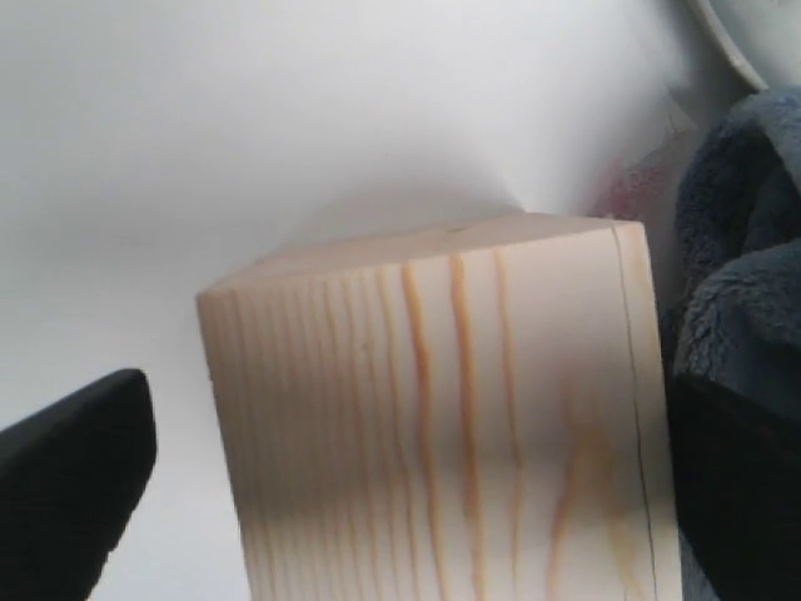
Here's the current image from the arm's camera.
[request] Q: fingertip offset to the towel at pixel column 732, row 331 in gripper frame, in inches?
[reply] 3.2 in to the right, then 0.3 in up, then 1.5 in forward
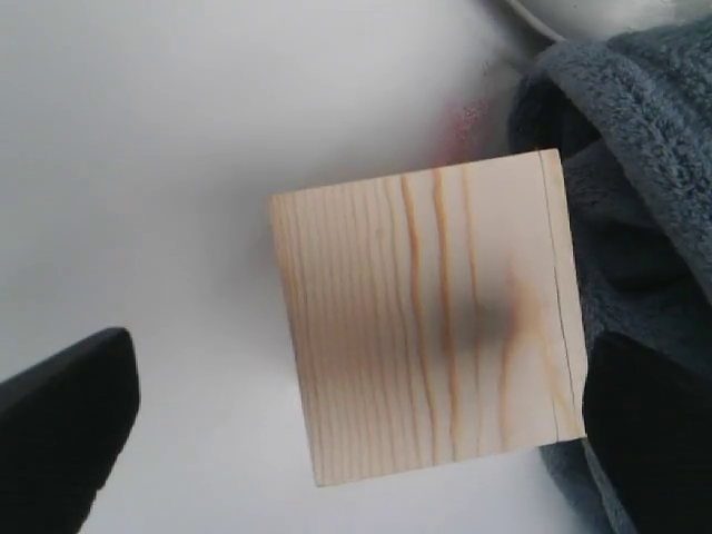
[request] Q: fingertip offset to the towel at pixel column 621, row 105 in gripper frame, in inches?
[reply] 2.8 in to the right, then 2.2 in up, then 2.0 in forward
